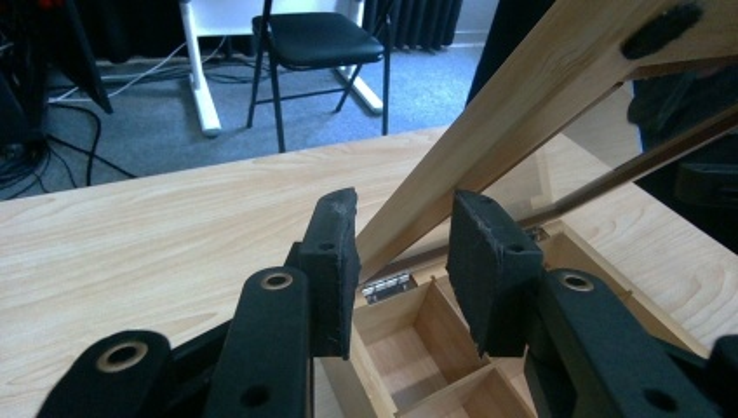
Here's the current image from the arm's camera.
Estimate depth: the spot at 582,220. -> 45.6 centimeters.
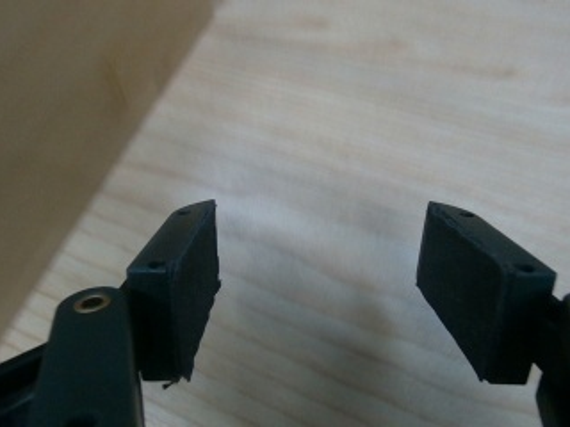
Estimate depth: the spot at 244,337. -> 11.5 centimeters.
